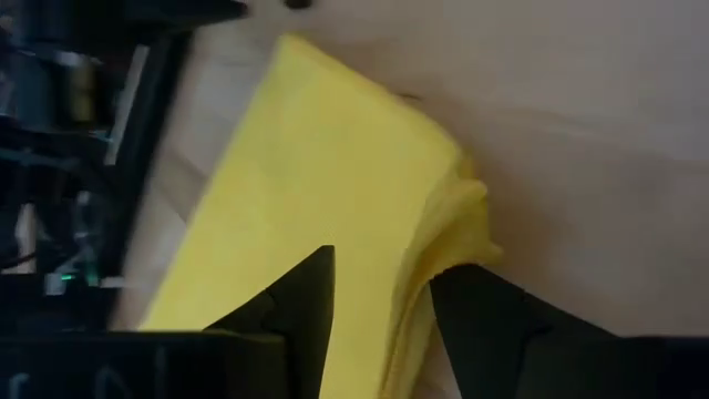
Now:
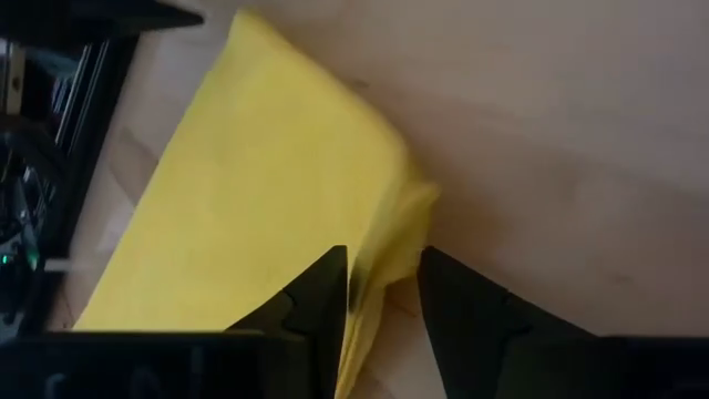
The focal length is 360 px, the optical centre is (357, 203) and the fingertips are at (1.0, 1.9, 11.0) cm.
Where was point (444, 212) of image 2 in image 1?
[504, 219]
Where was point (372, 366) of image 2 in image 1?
[431, 374]
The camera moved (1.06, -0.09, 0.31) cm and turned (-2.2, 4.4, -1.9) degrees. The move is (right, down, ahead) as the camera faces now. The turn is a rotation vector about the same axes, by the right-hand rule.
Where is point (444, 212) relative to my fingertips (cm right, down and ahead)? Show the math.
Same point in image 1: (504, 219)
Lens distortion: small
With the camera's turn undone = (504, 219) rotated by (2.2, -4.4, 1.9) degrees = (472, 209)
Parallax in x = 472 - 444 = 28 px
Pixels from centre = 472 - 357 = 115 px
Depth = (focal length * move right - pixels from centre * move ahead) / parallax = (360 * 1.06 - 115 * 0.31) / 28 = (381.6 - 35.65) / 28 = 345.95 / 28 = 12.4 cm
Right of the camera = (x - centre x) * depth / focal length = (444 - 357) * 12.4 / 360 = 3.0 cm
Down from the camera = (y - centre y) * depth / focal length = (212 - 203) * 12.4 / 360 = 0.3 cm
Offset = (right, down, depth) - fingertips = (3.0, 0.3, 12.4) - (1.0, 1.9, 11.0) = (2.0, -1.6, 1.4) cm
Between the fingers? no
